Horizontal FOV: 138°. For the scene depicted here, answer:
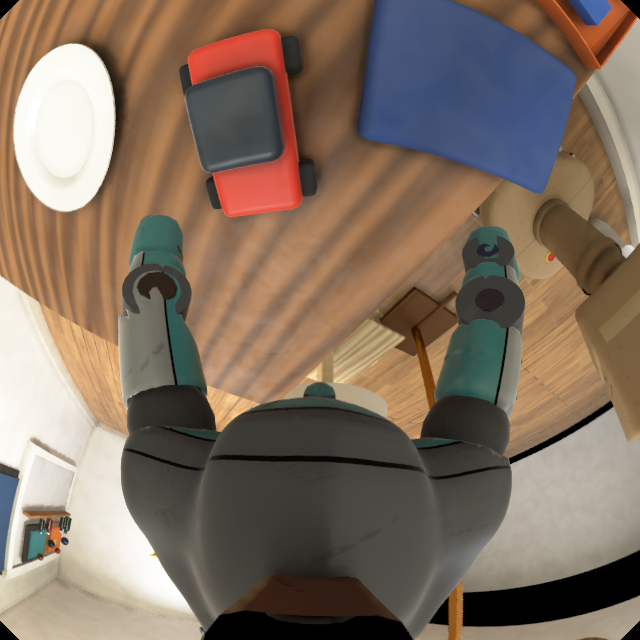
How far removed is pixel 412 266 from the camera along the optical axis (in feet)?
0.748

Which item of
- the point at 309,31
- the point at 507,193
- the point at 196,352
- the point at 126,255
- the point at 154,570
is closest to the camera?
the point at 196,352

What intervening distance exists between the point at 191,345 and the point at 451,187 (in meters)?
0.206

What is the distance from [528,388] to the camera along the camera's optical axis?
184.5 centimetres

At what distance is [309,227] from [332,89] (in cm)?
11.1

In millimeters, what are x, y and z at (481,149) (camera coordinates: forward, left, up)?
(129, -109, 115)

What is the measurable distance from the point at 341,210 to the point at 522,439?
15.773ft

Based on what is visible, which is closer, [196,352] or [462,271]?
[196,352]

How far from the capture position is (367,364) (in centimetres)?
147.4

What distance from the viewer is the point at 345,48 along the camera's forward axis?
0.344 ft

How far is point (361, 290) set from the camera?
251 mm

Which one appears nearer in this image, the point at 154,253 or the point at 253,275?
the point at 154,253

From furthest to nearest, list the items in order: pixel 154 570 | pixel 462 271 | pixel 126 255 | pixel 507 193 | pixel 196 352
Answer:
pixel 154 570, pixel 462 271, pixel 507 193, pixel 126 255, pixel 196 352

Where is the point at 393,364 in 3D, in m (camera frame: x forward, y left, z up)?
(1.555, -0.447, -0.271)

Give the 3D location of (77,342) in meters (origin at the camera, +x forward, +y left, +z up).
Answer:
(1.599, 2.090, -0.194)

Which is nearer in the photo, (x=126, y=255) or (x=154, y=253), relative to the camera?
(x=154, y=253)

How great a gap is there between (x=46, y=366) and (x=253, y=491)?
10.657 ft

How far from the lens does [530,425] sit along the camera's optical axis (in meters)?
2.626

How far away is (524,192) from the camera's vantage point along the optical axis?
538mm

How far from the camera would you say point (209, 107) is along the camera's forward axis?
10.1 centimetres

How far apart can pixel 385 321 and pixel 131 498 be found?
1269 millimetres

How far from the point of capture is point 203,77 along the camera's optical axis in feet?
0.329

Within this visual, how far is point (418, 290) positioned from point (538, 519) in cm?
675.8
